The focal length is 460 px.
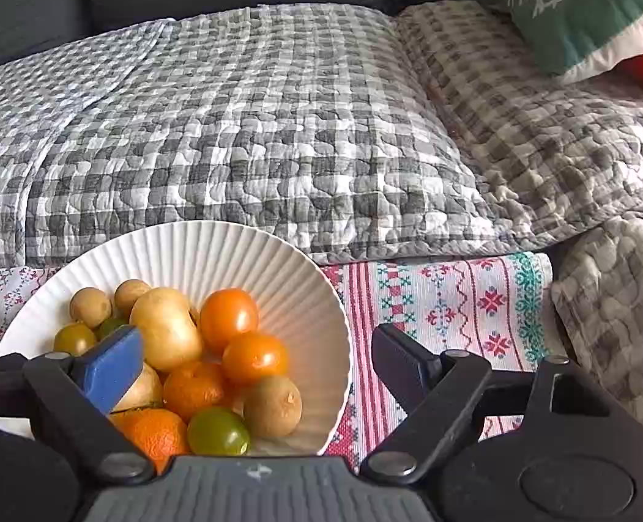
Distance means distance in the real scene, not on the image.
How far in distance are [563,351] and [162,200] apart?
28.6cm

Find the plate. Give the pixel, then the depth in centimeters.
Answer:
[260,256], 27.3 centimeters

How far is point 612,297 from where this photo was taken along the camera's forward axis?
224 mm

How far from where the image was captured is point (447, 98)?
43.8 cm

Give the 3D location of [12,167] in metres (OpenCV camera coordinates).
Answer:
(-0.271, -0.080, 0.329)

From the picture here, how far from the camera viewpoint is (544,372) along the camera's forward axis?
8.5 centimetres

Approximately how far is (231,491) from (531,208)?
27.8cm

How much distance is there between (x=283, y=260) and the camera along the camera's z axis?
0.872ft

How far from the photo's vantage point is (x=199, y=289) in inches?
10.84

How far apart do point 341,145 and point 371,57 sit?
8.36 inches

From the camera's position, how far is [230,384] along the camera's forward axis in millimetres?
214

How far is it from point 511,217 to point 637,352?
12.2 cm

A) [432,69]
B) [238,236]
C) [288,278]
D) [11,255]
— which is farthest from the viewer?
[432,69]

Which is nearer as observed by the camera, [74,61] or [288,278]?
[288,278]

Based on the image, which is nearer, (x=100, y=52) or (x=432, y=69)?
(x=432, y=69)

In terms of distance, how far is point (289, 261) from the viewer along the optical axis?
264 millimetres

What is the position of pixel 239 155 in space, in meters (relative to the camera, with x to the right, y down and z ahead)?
(-0.058, -0.076, 0.318)

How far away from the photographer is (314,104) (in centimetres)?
36.4
